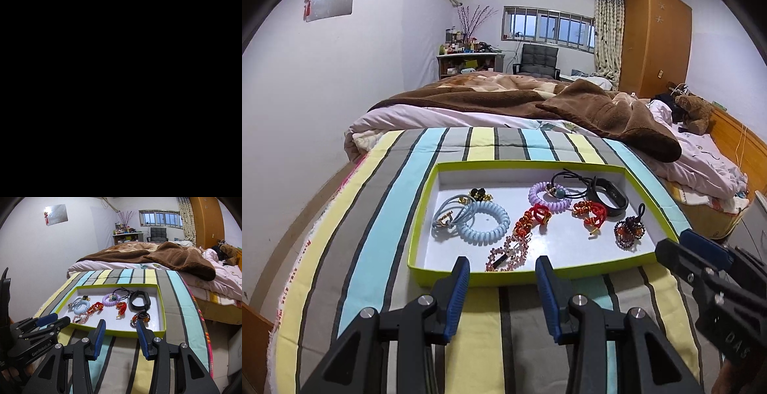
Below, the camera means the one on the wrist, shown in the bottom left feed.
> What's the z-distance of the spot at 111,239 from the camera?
2103 millimeters.
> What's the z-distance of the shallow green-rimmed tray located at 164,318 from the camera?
164 millimeters.
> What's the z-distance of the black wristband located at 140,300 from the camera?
257 millimeters.
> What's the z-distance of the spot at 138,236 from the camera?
1989 millimeters.
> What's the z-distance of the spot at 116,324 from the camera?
207 millimeters.
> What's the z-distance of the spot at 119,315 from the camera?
217 millimeters.
